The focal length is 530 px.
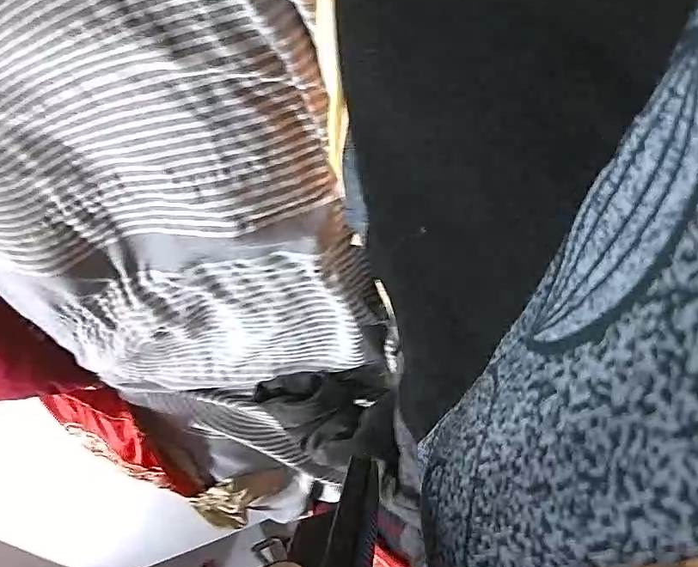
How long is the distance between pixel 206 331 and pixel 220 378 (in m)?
0.13

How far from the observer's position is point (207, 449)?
3.688 ft

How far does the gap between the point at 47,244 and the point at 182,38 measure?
34.3 centimetres

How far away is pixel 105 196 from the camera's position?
0.57 metres

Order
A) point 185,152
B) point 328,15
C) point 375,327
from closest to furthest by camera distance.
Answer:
point 328,15 → point 185,152 → point 375,327

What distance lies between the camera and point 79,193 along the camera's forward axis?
560 mm

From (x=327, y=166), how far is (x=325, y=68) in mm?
123

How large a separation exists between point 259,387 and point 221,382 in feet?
0.21

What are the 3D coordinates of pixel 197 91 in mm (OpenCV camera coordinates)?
(-140, -175, 445)

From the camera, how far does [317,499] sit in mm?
1452

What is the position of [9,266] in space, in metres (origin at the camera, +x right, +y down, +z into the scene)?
(-0.468, -0.035, 0.619)

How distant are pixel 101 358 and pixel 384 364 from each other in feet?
1.50

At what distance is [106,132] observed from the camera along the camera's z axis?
1.611ft

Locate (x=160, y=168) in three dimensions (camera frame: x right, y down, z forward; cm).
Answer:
(-20.0, -12.3, 52.6)

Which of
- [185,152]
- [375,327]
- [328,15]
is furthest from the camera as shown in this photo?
[375,327]

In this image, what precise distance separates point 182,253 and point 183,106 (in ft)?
0.70

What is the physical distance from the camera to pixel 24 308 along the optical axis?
2.304ft

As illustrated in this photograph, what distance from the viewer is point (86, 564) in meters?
2.04

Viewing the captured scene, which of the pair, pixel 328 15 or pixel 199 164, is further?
pixel 199 164

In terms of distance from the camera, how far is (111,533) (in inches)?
74.54

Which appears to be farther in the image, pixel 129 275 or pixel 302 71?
pixel 129 275

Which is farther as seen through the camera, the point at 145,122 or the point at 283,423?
the point at 283,423

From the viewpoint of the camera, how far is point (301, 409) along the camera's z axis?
85.5 centimetres
